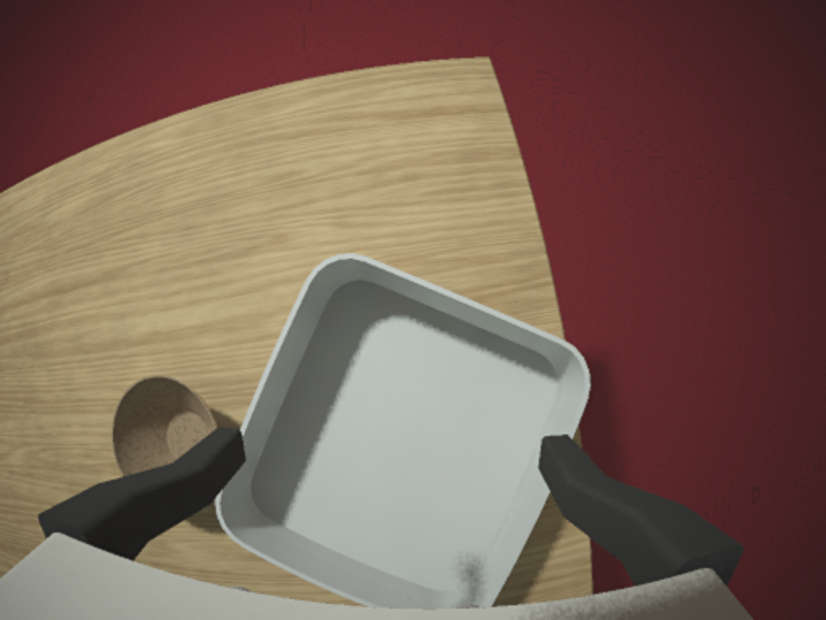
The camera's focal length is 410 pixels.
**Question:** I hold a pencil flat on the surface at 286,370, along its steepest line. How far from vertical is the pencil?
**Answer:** 0°

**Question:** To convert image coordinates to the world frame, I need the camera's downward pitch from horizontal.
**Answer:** 80°

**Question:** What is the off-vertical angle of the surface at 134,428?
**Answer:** 34°

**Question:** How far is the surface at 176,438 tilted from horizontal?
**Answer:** 1°

